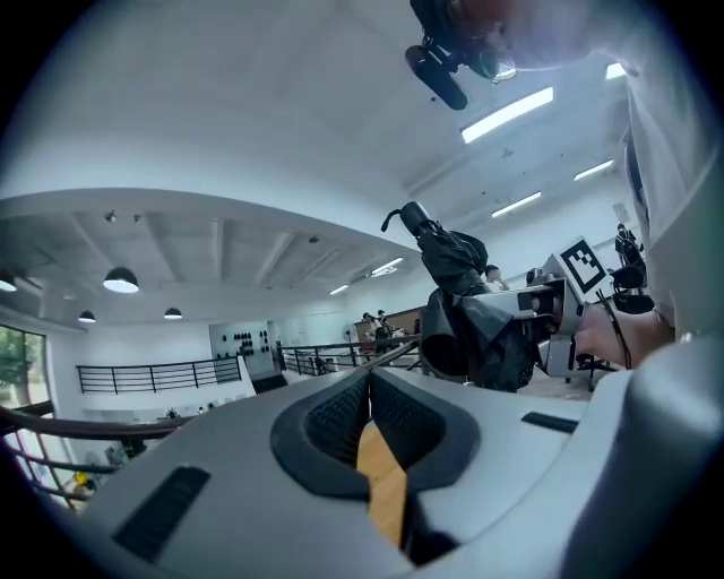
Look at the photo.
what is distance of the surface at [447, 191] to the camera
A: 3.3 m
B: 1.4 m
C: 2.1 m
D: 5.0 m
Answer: A
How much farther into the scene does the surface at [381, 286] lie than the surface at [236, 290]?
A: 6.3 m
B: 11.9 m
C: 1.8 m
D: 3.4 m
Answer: C
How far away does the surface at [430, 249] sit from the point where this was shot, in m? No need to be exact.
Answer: 0.2 m
